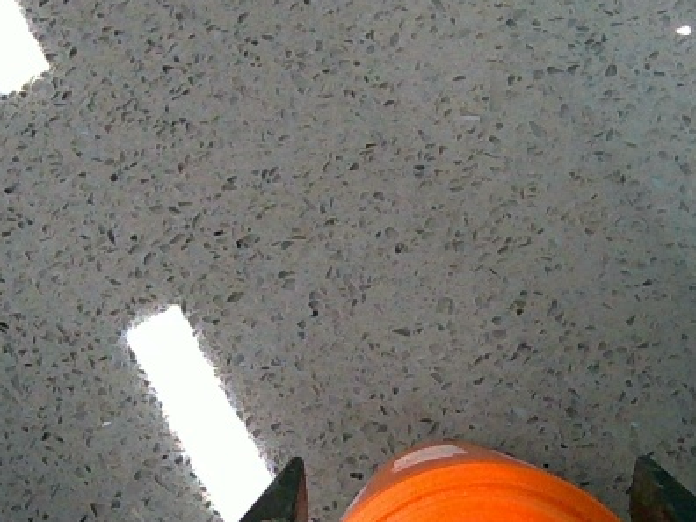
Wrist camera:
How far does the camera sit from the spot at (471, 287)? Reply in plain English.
In camera coordinates, the spot at (471, 287) has a depth of 6.6 inches.
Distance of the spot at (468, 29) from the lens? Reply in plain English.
From the viewpoint of this photo, the spot at (468, 29) is 7.3 inches away.
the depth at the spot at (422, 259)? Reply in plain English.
Along the camera's viewing axis, the spot at (422, 259) is 6.7 inches out.
